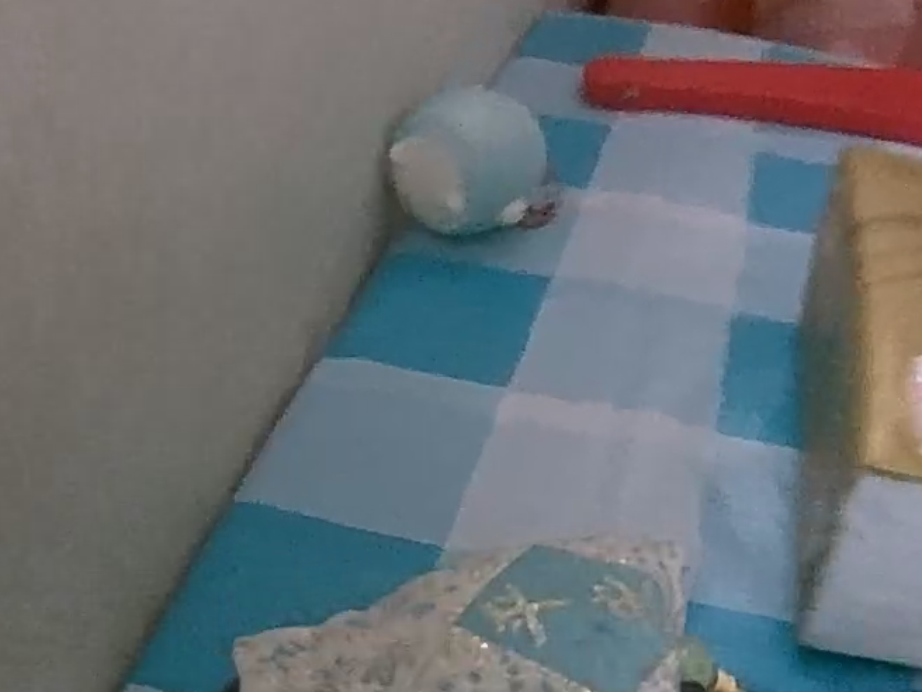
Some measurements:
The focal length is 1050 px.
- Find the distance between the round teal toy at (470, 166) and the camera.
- The depth is 307 mm.
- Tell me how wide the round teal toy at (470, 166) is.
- Best guess: 49 mm.
